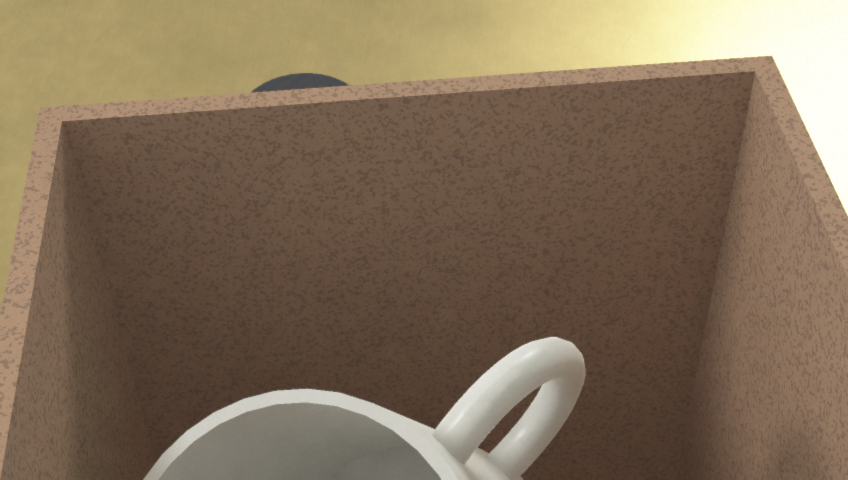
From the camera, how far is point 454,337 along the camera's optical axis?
42.0 cm

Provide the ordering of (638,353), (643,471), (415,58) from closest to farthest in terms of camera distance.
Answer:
1. (638,353)
2. (643,471)
3. (415,58)

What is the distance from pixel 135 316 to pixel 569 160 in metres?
0.141

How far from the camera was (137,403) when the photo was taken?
0.425m

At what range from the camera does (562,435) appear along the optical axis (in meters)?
0.462

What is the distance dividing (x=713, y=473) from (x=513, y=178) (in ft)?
0.432

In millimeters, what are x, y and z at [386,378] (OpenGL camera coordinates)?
(-12, -46, -432)

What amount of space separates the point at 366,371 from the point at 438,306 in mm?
37

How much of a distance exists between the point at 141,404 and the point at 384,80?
0.327m

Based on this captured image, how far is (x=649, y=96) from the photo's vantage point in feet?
1.175

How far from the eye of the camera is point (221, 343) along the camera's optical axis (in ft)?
1.353

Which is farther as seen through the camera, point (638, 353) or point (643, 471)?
point (643, 471)

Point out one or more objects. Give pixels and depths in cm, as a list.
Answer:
- mug (373,450): 37.4 cm

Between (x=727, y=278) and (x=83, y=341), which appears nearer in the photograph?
(x=83, y=341)

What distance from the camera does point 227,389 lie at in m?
0.428

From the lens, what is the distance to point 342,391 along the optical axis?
1.425 ft

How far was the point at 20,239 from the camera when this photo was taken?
0.314m

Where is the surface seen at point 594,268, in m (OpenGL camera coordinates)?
(0.053, -0.009, -0.404)
